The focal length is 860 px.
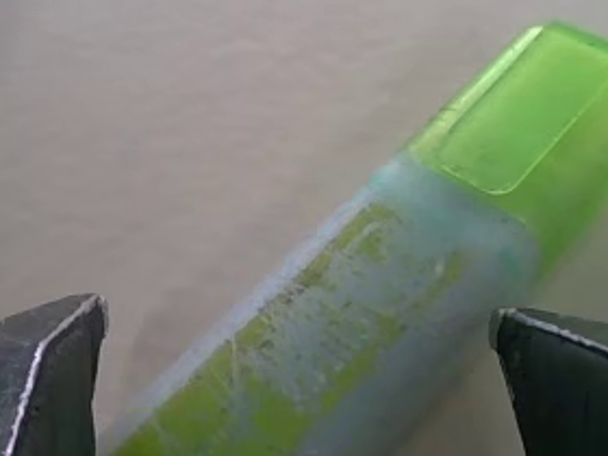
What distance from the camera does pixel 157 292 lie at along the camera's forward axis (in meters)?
0.120

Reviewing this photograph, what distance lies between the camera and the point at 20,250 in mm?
123

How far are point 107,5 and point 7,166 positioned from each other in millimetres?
36

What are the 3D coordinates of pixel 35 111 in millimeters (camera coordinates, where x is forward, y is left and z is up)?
(136, 43, 19)

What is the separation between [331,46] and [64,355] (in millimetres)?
77

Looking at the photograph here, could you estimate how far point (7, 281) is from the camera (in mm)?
121

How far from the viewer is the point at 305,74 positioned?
0.142 metres

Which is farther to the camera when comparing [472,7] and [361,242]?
[472,7]

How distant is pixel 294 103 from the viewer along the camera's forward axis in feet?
0.455

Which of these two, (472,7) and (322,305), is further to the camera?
(472,7)

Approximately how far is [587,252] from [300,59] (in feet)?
0.179

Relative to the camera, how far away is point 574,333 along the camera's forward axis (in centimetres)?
9.2

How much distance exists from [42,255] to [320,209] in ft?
0.136

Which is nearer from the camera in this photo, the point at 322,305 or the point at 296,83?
the point at 322,305

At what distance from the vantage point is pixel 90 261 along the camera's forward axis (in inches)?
4.84

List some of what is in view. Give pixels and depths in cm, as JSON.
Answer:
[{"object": "highlighter", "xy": [370, 331], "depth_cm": 10.5}]

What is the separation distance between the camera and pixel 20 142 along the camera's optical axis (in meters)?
0.133

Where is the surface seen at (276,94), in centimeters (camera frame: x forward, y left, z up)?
(14.0, 0.5, 2.2)
